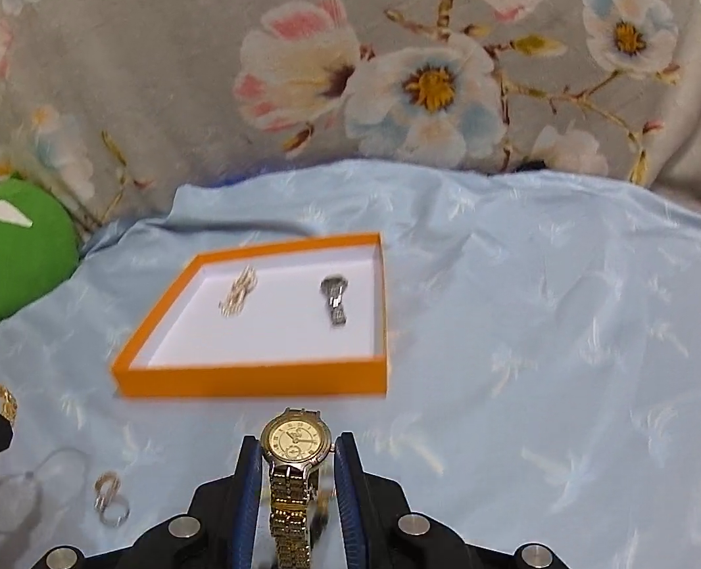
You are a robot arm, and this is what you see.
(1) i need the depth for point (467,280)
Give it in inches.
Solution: Depth: 14.3 in.
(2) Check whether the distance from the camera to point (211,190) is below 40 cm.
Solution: No.
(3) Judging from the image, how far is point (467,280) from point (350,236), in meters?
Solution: 0.130 m or so.
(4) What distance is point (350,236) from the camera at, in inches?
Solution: Maybe 16.8 in.
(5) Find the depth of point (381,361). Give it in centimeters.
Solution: Estimated at 24.6 cm.
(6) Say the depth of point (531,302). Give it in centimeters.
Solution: Somewhere near 33.0 cm.
